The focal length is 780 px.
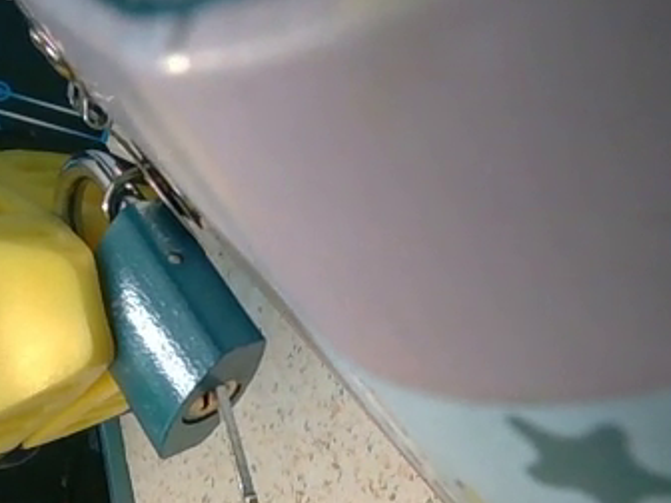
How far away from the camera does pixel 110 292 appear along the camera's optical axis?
0.336 ft

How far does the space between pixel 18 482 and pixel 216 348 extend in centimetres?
43.6

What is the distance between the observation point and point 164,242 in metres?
0.098

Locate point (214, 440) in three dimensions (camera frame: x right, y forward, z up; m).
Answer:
(-0.053, 0.334, -0.082)

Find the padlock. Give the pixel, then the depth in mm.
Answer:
(166, 334), 97 mm

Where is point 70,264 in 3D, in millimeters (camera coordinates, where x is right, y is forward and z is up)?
(-35, 101, -2)

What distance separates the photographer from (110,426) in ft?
1.573

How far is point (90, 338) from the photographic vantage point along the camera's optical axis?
3.99 inches

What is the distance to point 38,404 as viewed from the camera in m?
0.106

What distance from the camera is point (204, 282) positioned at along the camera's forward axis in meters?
0.098

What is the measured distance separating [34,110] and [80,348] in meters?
0.656

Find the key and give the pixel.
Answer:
[248,488]

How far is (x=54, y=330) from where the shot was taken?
10.1 centimetres

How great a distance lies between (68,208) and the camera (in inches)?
4.44
